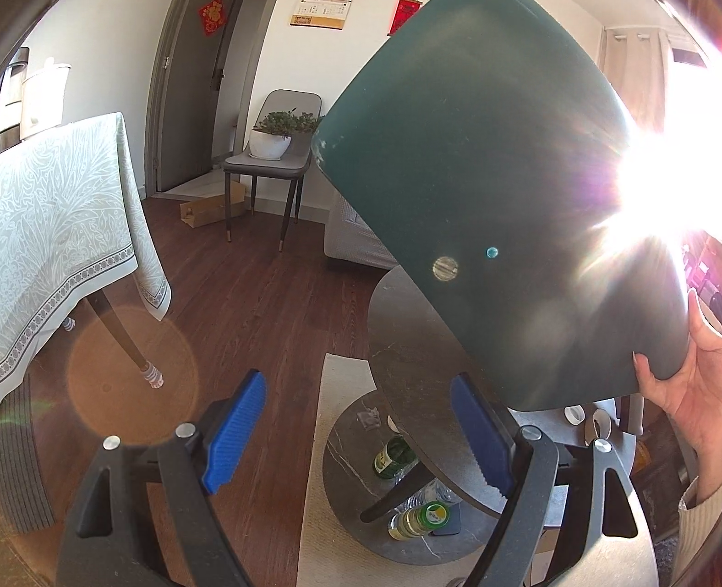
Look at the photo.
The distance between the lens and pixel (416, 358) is 0.28 meters.
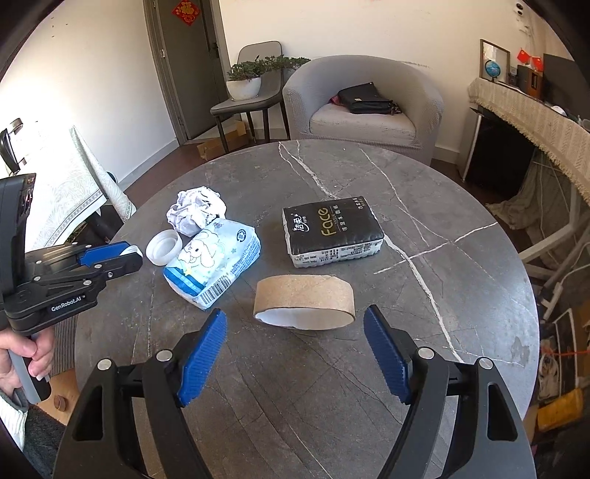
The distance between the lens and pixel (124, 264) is 0.16 meters.
